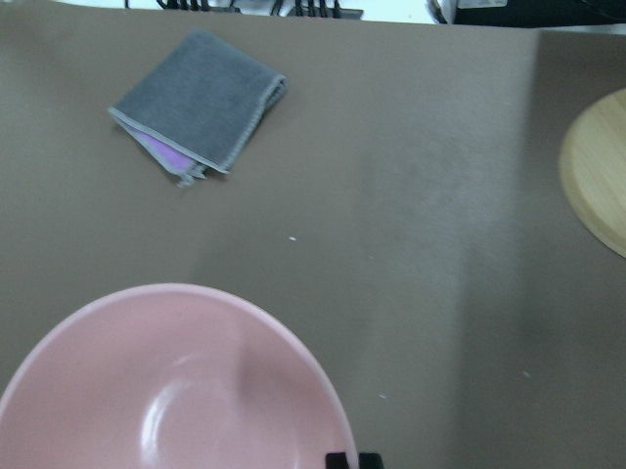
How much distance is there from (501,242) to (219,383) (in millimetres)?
216

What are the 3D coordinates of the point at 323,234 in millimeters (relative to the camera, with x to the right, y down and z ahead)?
(7, 1, 347)

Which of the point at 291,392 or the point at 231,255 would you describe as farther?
the point at 231,255

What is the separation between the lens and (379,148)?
1.211 feet

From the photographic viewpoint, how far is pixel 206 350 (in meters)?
0.22

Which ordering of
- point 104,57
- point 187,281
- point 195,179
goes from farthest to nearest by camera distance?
1. point 104,57
2. point 195,179
3. point 187,281

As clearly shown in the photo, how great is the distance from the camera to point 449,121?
36.8 centimetres

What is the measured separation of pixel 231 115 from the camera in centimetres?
39.5

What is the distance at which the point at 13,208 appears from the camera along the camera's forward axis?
0.41 metres

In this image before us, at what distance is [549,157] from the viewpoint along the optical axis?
0.34 metres

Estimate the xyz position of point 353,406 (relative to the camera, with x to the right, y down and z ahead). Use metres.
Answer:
(0.026, 0.114, 0.295)

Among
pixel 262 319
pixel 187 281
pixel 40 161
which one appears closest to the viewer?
pixel 262 319

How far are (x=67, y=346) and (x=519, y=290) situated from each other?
0.27 meters

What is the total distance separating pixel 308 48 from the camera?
424mm

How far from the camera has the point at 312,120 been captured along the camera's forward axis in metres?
0.39

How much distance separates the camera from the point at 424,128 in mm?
370

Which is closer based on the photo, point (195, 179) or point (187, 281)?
point (187, 281)

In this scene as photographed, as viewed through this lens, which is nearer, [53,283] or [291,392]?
[291,392]

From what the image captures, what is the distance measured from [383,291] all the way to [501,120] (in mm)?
170

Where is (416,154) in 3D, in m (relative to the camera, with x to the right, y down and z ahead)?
(0.081, -0.063, 0.361)

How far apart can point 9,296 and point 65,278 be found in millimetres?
50

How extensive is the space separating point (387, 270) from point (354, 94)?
16.3cm

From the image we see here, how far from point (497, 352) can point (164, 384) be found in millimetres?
205
